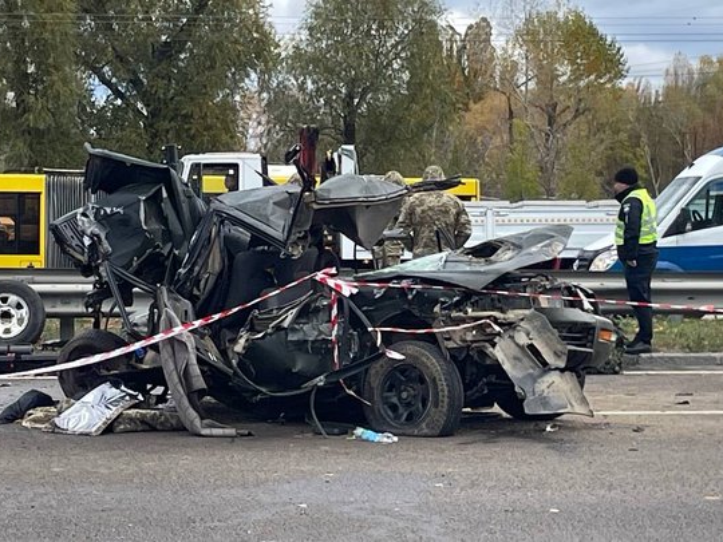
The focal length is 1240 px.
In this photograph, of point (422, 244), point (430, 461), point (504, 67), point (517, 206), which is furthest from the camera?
point (504, 67)

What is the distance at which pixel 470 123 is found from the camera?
55410 millimetres

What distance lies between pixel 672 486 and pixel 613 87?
151 feet

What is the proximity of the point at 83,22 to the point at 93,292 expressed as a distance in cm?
2800

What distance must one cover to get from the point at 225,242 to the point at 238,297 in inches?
15.6

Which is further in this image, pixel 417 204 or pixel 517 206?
pixel 517 206

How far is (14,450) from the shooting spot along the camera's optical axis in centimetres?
772

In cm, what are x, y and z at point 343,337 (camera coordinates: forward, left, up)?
(824, 12, -44)

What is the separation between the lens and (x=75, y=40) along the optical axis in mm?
34641

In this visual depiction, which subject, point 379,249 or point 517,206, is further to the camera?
point 517,206

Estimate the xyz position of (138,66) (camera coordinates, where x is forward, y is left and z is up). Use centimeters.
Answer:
(3595, 646, 593)

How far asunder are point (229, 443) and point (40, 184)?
56.2 ft

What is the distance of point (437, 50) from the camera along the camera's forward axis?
40.7 metres

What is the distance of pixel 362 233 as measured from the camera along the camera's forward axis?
8470 millimetres

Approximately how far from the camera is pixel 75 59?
1377 inches

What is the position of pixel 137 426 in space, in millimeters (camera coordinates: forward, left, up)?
(8372, 1513, -1048)

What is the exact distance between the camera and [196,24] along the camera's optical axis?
35.7m

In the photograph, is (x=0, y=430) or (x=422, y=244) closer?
(x=0, y=430)

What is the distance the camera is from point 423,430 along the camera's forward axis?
8.06 meters

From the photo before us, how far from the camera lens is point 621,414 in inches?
363

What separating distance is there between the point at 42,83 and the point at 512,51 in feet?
76.4

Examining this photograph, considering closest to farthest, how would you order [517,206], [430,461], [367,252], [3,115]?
1. [430,461]
2. [367,252]
3. [517,206]
4. [3,115]

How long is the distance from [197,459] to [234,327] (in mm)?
1339
